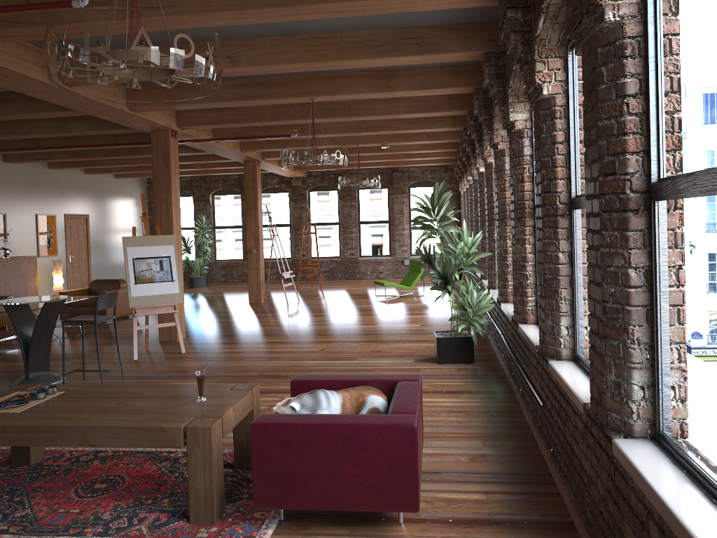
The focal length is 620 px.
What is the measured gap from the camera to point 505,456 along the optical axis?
4223mm

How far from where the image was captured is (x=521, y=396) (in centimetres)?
541

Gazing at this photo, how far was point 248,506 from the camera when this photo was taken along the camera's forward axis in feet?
11.6

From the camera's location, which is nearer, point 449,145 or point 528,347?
point 528,347

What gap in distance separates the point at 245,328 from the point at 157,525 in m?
6.82

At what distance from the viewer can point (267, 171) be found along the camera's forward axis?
53.6ft

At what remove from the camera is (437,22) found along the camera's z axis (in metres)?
5.54

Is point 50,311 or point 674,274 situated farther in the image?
point 50,311

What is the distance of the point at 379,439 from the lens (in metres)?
3.12

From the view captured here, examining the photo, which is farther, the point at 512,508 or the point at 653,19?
the point at 512,508

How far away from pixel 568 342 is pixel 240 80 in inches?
198

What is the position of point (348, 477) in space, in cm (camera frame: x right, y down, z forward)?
(-5, 120, 314)

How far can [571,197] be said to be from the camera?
3.93 m

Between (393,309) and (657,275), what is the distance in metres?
9.34

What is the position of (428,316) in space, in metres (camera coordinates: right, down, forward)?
(1.20, 1.32, 10.68)

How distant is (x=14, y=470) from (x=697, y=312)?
14.0 ft

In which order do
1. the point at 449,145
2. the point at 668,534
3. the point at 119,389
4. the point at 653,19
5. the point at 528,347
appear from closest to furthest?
the point at 668,534
the point at 653,19
the point at 119,389
the point at 528,347
the point at 449,145

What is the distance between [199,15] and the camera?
4.38m

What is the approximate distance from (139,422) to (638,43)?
3.10 m

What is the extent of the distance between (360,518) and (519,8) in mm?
3306

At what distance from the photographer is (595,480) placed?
288 centimetres

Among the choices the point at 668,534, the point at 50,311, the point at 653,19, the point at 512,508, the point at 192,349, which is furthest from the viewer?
the point at 192,349

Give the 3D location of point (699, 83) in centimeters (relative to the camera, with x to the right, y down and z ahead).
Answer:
(115, -53, 209)
